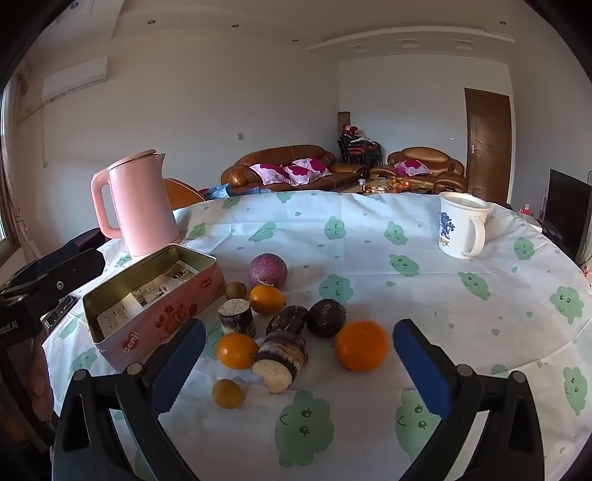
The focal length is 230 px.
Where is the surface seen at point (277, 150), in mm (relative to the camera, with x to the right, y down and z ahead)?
(-299, -1480, 2982)

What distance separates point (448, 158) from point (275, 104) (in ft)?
9.504

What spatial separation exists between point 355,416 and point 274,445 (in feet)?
0.219

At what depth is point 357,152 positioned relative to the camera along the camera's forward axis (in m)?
3.685

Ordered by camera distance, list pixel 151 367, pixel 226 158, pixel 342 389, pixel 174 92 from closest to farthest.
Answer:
pixel 151 367 → pixel 342 389 → pixel 174 92 → pixel 226 158

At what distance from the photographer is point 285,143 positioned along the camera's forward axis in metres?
3.284

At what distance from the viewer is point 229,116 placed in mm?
2482

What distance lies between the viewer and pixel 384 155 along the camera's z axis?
388.0 centimetres

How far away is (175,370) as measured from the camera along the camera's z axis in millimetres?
73

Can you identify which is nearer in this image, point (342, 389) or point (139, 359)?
point (342, 389)

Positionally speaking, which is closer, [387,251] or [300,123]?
[387,251]

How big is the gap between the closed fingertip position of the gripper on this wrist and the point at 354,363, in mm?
83

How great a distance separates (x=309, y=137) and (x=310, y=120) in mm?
351

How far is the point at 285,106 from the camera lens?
307.4 centimetres

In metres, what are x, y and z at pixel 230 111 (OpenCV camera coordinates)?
(-0.904, -1.889, 2.473)

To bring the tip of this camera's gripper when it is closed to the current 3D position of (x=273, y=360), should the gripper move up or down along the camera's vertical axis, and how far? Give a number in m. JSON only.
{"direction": "down", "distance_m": 0.046}

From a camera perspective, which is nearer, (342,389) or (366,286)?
(342,389)

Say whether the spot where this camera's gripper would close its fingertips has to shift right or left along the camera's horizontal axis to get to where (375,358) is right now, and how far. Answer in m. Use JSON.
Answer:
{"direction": "right", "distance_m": 0.062}

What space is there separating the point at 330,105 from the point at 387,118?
45.60 inches

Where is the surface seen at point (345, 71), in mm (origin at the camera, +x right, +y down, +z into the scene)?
(967, -3784, 3471)

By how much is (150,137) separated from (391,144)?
392.2cm

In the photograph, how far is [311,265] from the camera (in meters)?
0.349

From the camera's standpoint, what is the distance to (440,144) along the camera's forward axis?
3077mm

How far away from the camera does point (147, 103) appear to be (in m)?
1.667

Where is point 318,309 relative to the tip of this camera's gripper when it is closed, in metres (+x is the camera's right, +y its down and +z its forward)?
(0.019, 0.019, 0.099)

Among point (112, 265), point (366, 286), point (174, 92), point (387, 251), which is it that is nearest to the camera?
point (366, 286)

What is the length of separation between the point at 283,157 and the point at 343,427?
10.613ft
